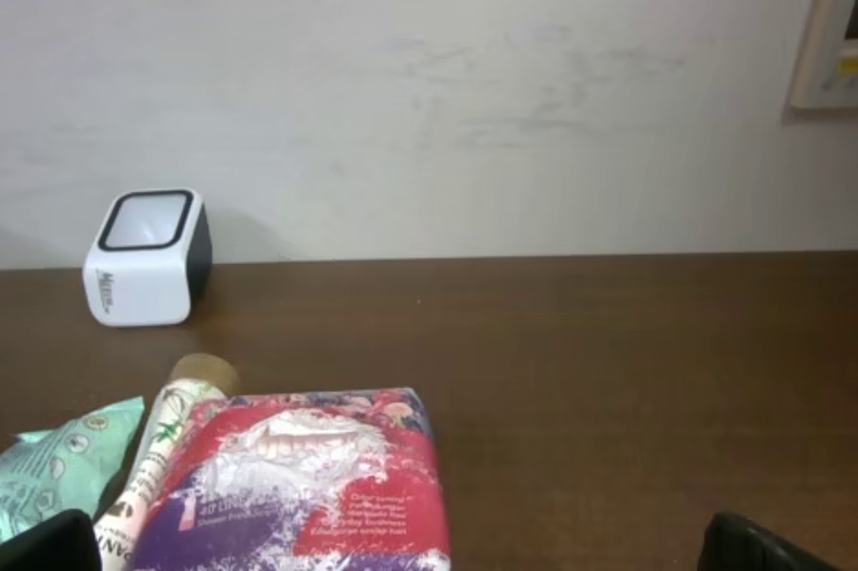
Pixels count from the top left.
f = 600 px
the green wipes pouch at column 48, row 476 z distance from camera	11.6 inches
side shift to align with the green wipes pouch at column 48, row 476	6.8 inches to the left
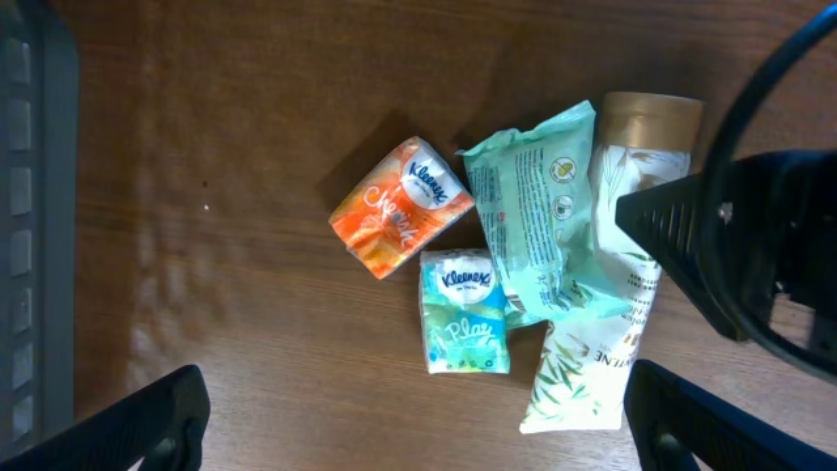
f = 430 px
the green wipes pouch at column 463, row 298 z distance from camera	10.0 inches
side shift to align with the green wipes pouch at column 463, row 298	1.0 inches to the right
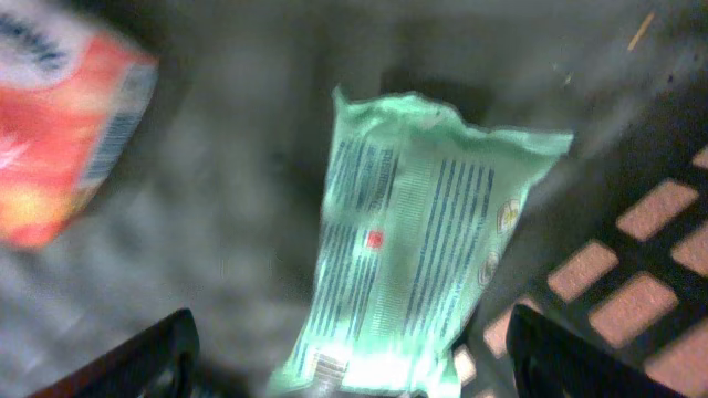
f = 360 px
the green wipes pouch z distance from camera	5.2 inches
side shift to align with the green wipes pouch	1.1 inches to the right
